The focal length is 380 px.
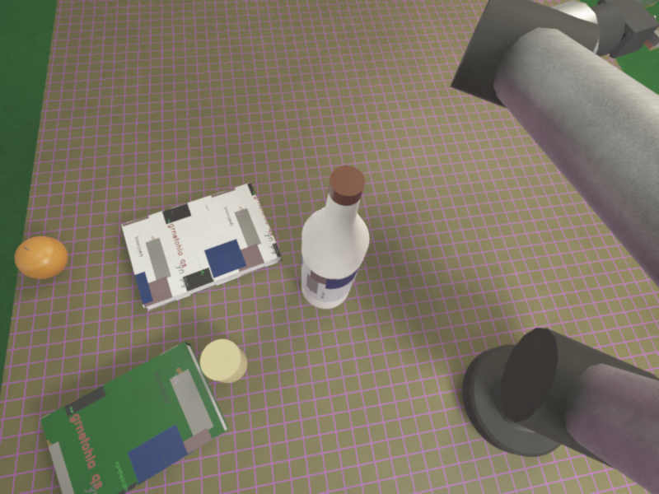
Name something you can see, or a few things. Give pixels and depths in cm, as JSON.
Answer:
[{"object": "cylinder", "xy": [223, 361], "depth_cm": 47.6}, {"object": "book", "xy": [133, 425], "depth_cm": 47.2}, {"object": "bottle", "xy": [334, 241], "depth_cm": 37.9}]

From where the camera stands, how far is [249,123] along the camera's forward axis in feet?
2.31

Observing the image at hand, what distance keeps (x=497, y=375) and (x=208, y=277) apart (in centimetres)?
43.8

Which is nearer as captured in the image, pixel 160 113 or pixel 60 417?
pixel 60 417

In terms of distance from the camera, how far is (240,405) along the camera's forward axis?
51.7 cm

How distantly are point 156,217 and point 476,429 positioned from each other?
56.8cm

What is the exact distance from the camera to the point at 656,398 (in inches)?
11.07

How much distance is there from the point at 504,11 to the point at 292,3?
1.944 ft

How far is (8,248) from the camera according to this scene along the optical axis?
4.263ft

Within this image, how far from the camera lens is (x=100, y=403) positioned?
1.570 feet

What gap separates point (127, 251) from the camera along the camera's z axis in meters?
0.59

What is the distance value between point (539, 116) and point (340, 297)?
324mm

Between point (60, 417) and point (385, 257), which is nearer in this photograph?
point (60, 417)

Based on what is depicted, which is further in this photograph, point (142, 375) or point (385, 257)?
point (385, 257)

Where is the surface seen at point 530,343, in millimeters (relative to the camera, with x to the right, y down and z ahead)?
(232, 112, 434)

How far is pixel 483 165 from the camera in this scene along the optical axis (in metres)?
0.70

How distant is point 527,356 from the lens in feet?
1.41

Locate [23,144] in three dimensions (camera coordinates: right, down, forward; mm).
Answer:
(-1190, -399, 1461)
